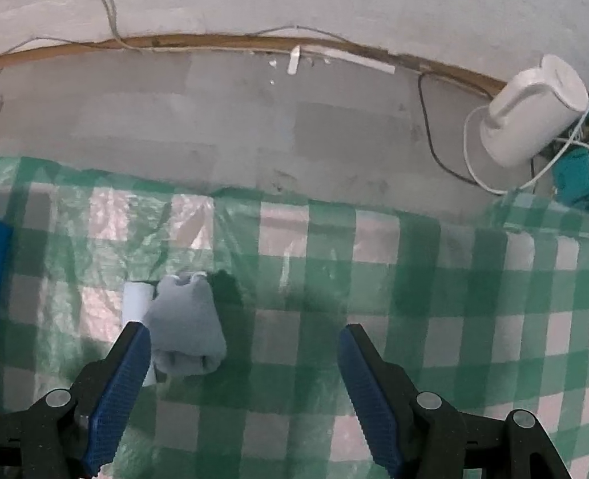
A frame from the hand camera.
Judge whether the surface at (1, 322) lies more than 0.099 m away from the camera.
yes

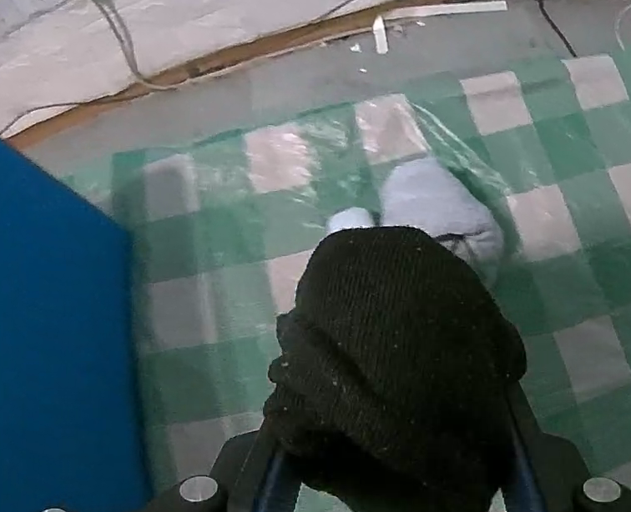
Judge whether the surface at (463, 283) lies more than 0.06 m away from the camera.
yes

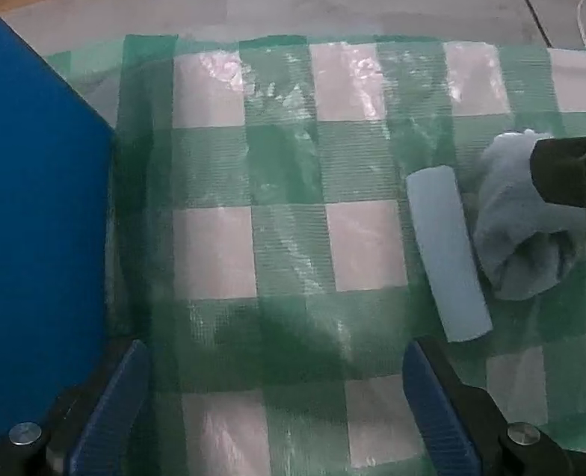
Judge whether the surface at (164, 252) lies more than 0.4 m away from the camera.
no

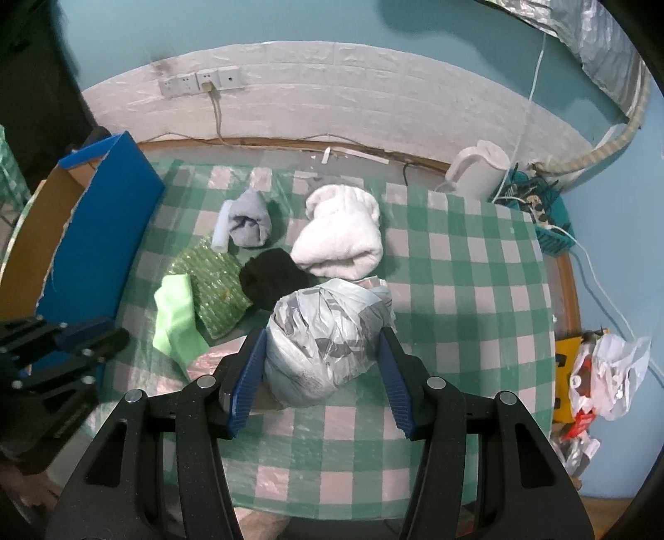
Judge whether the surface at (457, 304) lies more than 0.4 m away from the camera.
no

